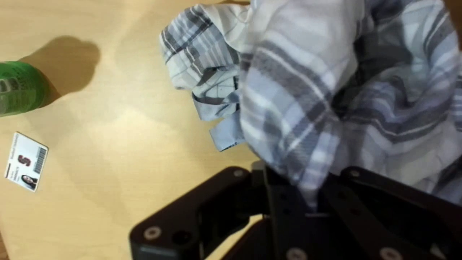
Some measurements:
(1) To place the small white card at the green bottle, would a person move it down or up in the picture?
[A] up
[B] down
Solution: [A]
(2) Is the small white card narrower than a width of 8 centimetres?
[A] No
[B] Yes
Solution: [B]
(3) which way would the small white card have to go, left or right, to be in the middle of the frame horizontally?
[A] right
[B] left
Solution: [A]
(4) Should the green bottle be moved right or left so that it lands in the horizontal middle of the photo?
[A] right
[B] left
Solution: [A]
